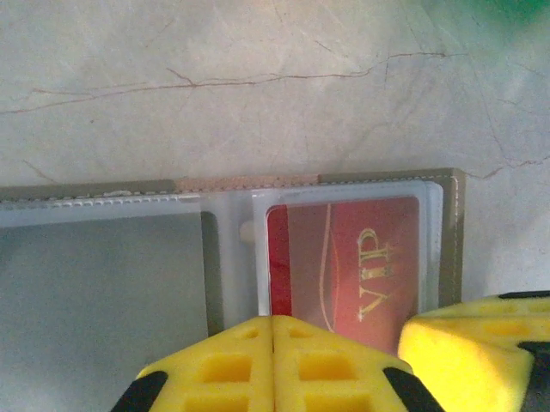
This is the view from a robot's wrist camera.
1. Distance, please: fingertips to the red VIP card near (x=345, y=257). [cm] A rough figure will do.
3 cm
